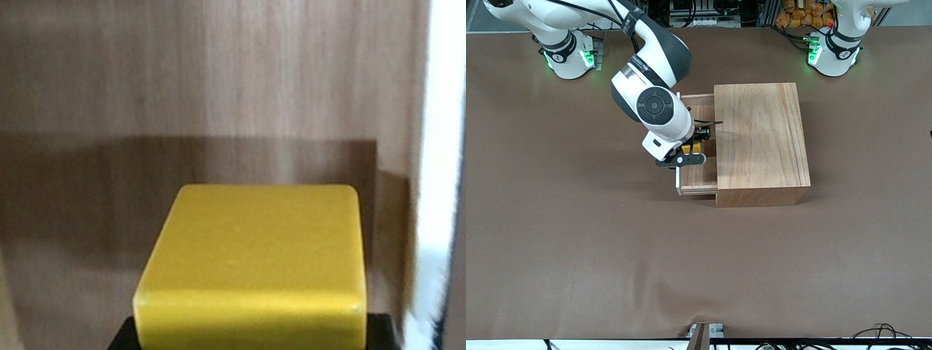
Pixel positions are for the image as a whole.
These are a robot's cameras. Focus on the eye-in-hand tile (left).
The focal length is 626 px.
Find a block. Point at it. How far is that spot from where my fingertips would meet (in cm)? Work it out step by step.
Where the fingertips would meet: pixel (258, 344), depth ≈ 16.4 cm
Block: pixel (252, 317), depth ≈ 12.7 cm
Ahead = object depth − fingertip depth = 12.7 − 16.4 = -3.7 cm
Right of the fingertips ≈ 0.1 cm
Down from the fingertips ≈ -1.9 cm
Straight-line distance = √(ahead² + right² + down²) = √((-3.7)² + 0.1² + (-1.9)²) = 4.2 cm
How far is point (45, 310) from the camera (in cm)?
22.4
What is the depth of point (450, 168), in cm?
14.9
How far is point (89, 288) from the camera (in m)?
0.219
